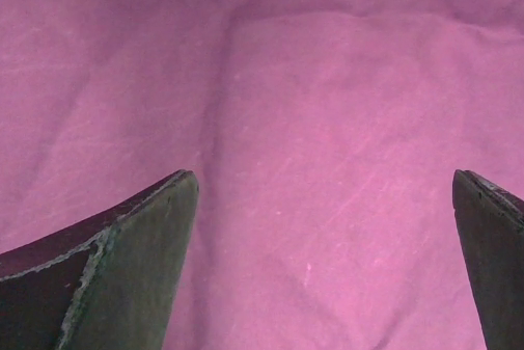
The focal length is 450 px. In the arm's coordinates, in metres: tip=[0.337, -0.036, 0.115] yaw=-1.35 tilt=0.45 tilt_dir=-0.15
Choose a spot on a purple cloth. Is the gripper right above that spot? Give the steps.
Purple cloth: pixel (326, 33)
Spot straight below the gripper: (292, 78)
Gap right in the picture ≈ 0.016 m
Gap up in the picture ≈ 0.023 m
Picture right, in the arm's axes = (cos(yaw), sin(yaw)) = (cos(-1.35), sin(-1.35)) = (0.219, -0.976)
Picture up, in the arm's axes = (-sin(yaw), cos(yaw)) = (0.976, 0.219)
Move = gap right * picture right + gap up * picture up = 0.016 * (0.219, -0.976) + 0.023 * (0.976, 0.219) = (0.026, -0.011) m
New position = tip + move = (0.337, -0.036) + (0.026, -0.011) = (0.363, -0.047) m
Length of the move = sqrt(0.026^2 + (-0.011)^2) = 0.028 m
Lined up (within 0.02 m)? 0.028 >= 0.02, so no
